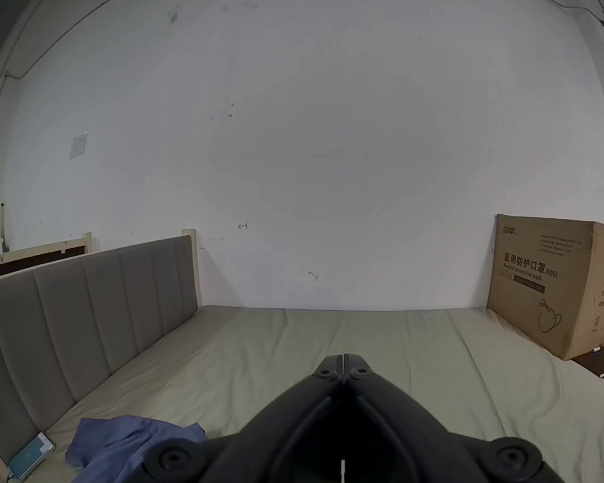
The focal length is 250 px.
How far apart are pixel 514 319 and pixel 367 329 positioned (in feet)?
2.256

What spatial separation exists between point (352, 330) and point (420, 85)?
1165 mm

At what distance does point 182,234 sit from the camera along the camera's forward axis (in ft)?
3.727

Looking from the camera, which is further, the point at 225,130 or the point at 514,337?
the point at 225,130

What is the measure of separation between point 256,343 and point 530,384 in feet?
2.878

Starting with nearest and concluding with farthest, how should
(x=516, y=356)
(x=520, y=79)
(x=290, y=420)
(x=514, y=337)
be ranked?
1. (x=290, y=420)
2. (x=516, y=356)
3. (x=514, y=337)
4. (x=520, y=79)

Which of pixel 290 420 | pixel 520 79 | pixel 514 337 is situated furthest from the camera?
pixel 520 79

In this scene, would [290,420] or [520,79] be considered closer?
[290,420]

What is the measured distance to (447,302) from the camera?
104.6 cm

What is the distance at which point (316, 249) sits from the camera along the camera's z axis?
1.106m

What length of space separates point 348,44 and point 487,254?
1.275 meters

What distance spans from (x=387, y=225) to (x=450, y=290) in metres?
0.464

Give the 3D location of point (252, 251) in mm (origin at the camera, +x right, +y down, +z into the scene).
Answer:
(-230, 43, 1143)

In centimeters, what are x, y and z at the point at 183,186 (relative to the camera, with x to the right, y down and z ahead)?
(-60.1, -27.9, 115.5)

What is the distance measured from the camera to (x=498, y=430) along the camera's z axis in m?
0.299

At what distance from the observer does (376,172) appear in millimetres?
1037

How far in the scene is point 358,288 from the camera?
1.098 m

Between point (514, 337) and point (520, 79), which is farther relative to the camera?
point (520, 79)

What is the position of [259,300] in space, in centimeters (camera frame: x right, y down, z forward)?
(-21.2, 28.3, 116.3)

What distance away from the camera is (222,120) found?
109.7 cm

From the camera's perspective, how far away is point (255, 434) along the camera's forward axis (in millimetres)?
56

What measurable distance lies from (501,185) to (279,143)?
111.2cm

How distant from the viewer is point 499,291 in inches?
36.20
